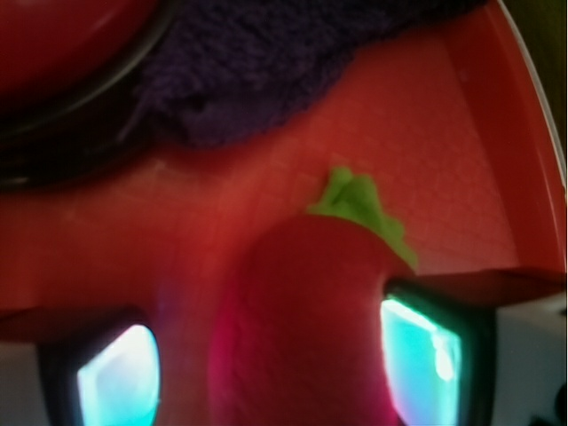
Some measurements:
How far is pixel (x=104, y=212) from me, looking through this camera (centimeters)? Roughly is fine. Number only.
7

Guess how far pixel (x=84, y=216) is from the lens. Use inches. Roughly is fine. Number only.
3

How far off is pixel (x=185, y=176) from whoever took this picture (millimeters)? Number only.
80

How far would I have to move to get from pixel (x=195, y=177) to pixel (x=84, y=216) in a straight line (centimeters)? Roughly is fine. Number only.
3

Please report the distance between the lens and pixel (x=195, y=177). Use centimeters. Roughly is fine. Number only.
8

